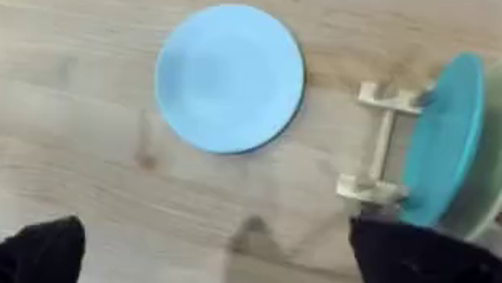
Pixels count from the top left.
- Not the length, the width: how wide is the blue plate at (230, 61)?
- Roughly 4.5 inches.
